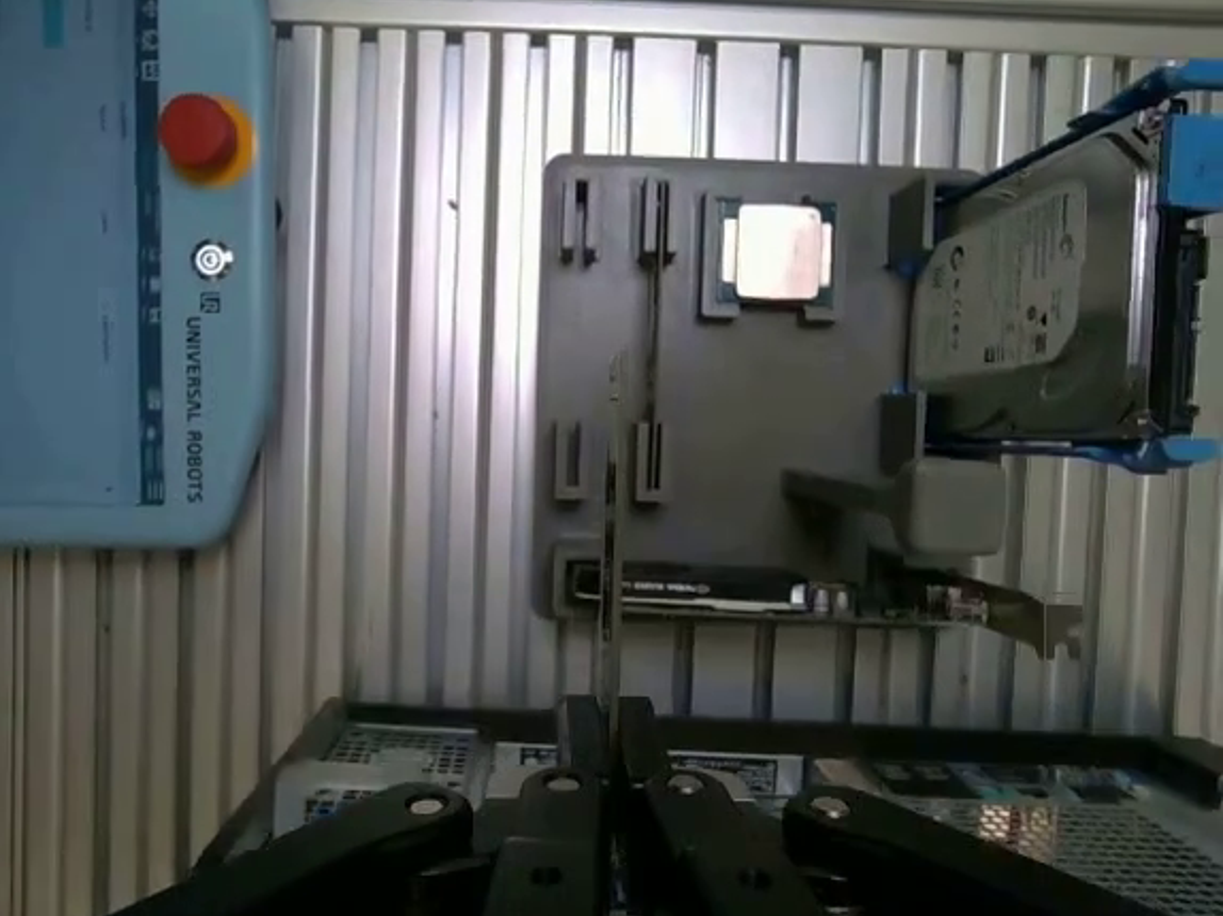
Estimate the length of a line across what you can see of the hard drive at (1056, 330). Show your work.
Real span ≈ 10.1 cm
Opposite edges: (1054, 149), (1058, 440)
Span in the image = √((1058 - 1054)² + (440 - 149)²) = 291 px
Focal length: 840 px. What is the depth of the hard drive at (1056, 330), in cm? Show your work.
Depth = focal length × real span / span in the image = 840 × 10.1 / 291 = 29.2 cm
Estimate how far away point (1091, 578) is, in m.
0.403
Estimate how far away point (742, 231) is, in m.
0.376
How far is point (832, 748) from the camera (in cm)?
38.8
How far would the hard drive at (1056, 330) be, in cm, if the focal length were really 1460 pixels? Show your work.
Depth = focal length × real span / span in the image = 1460 × 10.1 / 291 = 50.7 cm
